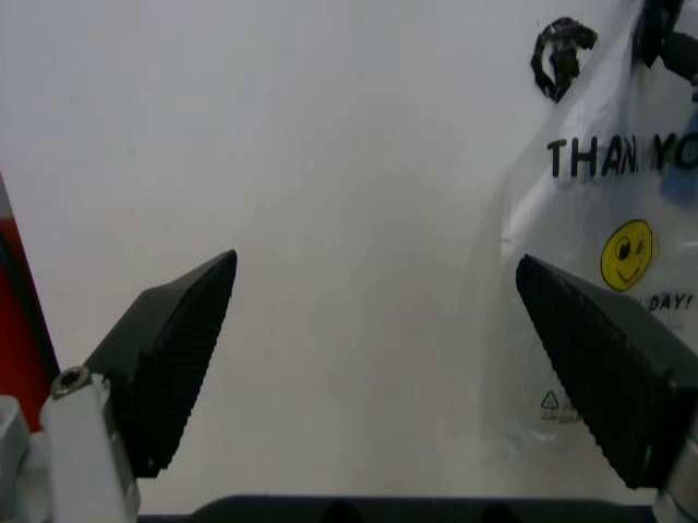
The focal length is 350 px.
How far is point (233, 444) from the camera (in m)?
0.52
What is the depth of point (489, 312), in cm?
45.2
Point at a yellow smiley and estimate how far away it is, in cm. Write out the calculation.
Position in the image: (626, 256)
Edges: (602, 255), (652, 255)
Apparent size = 652 - 602 = 50 px
Physical size ≈ 6.1 cm
Distance from the camera = focal length × physical size / apparent size = 350 × 6.1 / 50 = 42.7 cm
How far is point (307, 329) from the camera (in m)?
0.47
